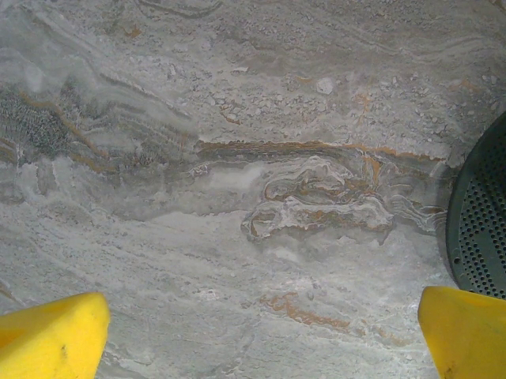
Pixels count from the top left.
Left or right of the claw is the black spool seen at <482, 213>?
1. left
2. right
2
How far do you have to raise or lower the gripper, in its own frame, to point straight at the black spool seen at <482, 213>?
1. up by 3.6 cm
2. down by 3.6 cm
2
